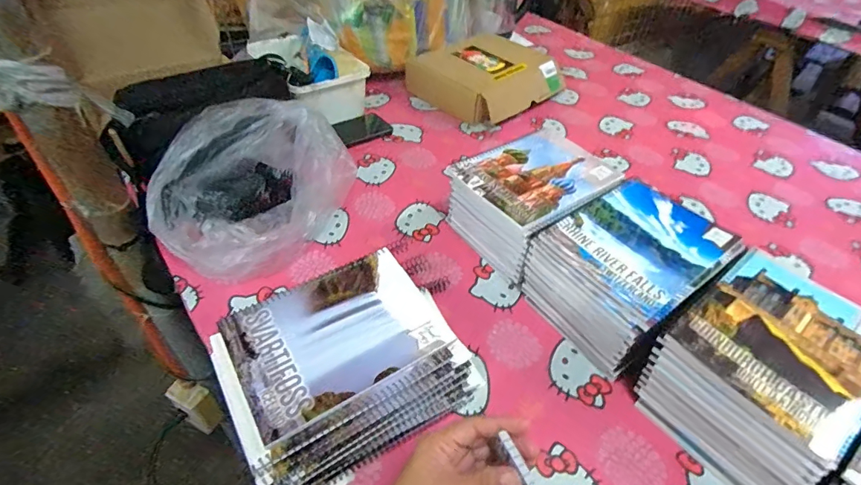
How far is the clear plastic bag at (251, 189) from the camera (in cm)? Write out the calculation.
Edge pixels: (308, 105), (183, 262)
Actual span ≈ 28.4 cm
Apparent span = √((308 − 183)² + (262 − 105)²) = 201 px
Focal length ≈ 440 px
Depth = focal length × actual span ÷ apparent span = 440 × 28.4 ÷ 201 = 62.2 cm
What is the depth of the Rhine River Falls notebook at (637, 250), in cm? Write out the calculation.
Edge pixels: (605, 193), (691, 293)
Actual span ≈ 15.6 cm
Apparent span = √((691 − 605)² + (293 − 193)²) = 132 px
Depth = focal length × actual span ÷ apparent span = 440 × 15.6 ÷ 132 = 52.0 cm
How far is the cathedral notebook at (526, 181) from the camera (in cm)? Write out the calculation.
Edge pixels: (449, 173), (623, 176)
Actual span ≈ 24.0 cm
Apparent span = √((623 − 449)² + (176 − 173)²) = 174 px
Depth = focal length × actual span ÷ apparent span = 440 × 24.0 ÷ 174 = 60.7 cm
